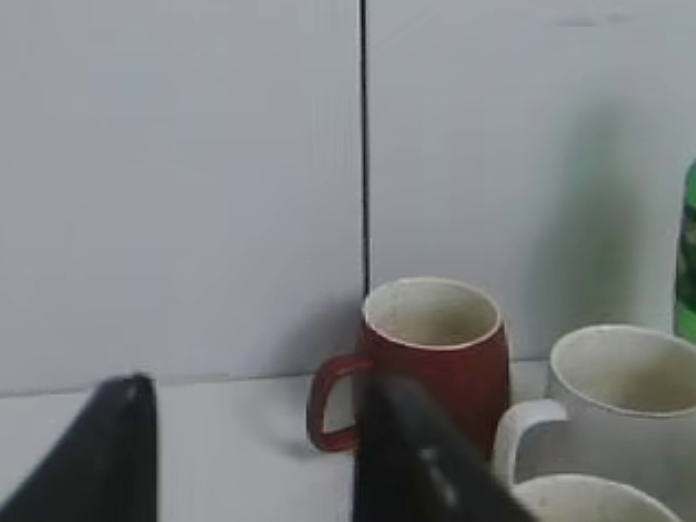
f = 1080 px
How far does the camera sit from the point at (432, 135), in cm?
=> 66.3 centimetres
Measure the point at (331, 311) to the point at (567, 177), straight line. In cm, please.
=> 17.0 centimetres
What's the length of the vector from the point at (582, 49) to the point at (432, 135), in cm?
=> 10.1 centimetres
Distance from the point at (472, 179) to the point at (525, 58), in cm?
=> 8.1 centimetres
